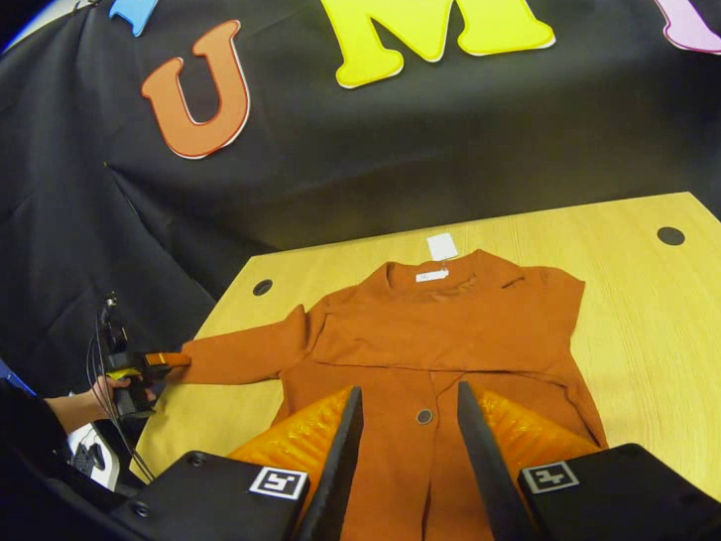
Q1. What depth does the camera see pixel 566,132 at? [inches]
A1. Around 15.9 inches.

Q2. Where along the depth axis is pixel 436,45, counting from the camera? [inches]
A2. Around 14.2 inches.

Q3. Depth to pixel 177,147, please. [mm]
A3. Around 591 millimeters.

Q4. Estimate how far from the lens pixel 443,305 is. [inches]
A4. Around 18.2 inches.

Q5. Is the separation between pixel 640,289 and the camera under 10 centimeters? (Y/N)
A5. N.

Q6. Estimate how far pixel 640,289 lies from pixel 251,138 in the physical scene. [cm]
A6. Around 74.1 centimeters.

